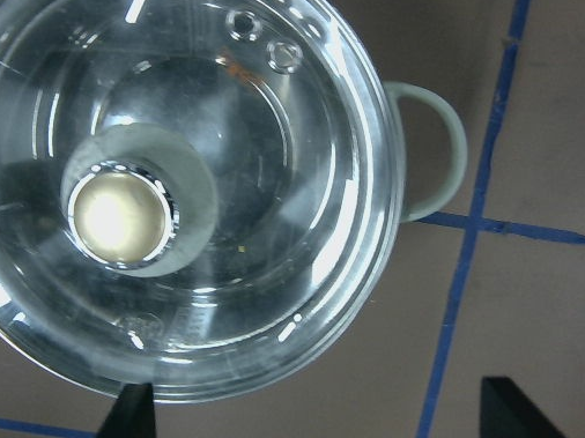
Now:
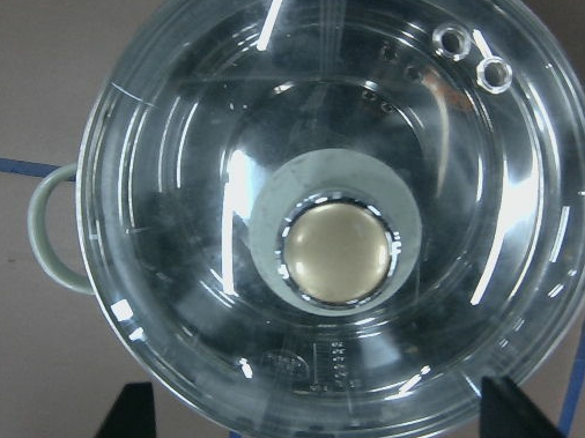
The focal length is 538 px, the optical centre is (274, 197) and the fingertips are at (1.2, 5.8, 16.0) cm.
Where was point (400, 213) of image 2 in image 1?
[195, 184]
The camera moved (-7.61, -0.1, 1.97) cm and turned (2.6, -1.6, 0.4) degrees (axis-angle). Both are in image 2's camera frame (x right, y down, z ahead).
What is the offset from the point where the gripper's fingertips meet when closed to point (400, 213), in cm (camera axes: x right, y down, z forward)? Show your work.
Same point in image 1: (195, 184)
Lens distortion: small
With the camera's turn undone = (195, 184) rotated by (-2.6, 1.6, -0.4) degrees = (210, 209)
Parallax in x = 210 - 400 = -190 px
Pixels from centre = 210 - 274 = -64 px
Depth = (focal length * move right - pixels from centre * move ahead) / parallax = (538 * (-7.61) - (-64) * 1.97) / (-190) = (-4094.18 - (-126.08)) / (-190) = -3968.1 / (-190) = 20.9 cm
Right of the camera = (x - centre x) * depth / focal length = (400 - 274) * 20.9 / 538 = 4.9 cm
Down from the camera = (y - centre y) * depth / focal length = (213 - 197) * 20.9 / 538 = 0.6 cm
From the fingertips = (right, down, depth) - fingertips = (4.9, 0.6, 20.9) - (1.2, 5.8, 16.0) = (3.7, -5.2, 4.9) cm
Between the fingers? no
